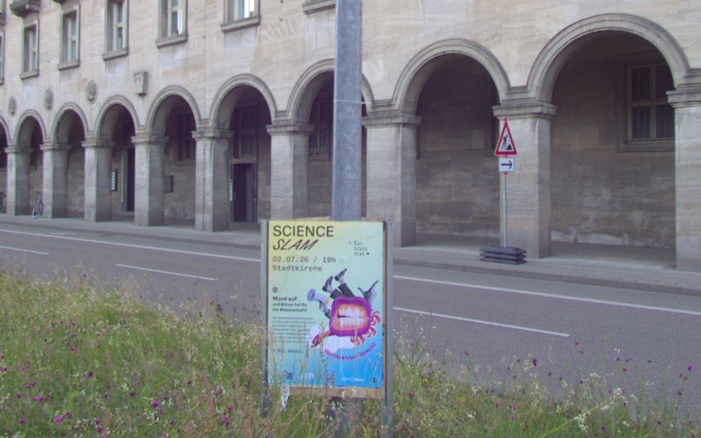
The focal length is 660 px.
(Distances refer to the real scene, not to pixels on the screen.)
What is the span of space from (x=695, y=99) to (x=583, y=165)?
4949 millimetres

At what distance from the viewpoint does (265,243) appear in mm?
18461

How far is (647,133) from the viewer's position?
1661cm

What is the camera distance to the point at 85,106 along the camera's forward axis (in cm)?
2634

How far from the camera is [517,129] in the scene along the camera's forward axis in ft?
48.7

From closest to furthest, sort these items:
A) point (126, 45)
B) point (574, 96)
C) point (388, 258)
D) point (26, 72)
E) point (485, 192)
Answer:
point (388, 258)
point (574, 96)
point (485, 192)
point (126, 45)
point (26, 72)

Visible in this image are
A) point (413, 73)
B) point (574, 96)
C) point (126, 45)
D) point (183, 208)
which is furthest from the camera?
point (183, 208)

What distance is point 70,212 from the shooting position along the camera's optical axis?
1335 inches

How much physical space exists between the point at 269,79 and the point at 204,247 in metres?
5.23

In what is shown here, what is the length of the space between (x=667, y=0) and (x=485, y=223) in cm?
800

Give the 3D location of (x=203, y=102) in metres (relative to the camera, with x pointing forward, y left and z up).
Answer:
(21.63, 4.93, 3.78)

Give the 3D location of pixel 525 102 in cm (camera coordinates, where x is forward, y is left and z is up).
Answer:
(1466, -385, 250)

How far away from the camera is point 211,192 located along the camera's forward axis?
70.4 ft

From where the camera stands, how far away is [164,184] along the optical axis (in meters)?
24.4

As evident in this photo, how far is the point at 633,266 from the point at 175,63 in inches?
627

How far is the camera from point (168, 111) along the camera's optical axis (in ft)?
77.9

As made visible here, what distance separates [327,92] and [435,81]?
14.2 feet

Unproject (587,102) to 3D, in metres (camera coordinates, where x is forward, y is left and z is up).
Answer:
(17.31, -6.11, 2.93)

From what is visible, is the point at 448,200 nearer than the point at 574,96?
No

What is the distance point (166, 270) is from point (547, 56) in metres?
9.09

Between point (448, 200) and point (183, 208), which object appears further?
point (183, 208)

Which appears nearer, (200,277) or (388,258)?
(200,277)

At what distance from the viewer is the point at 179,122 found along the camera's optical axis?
91.9 feet
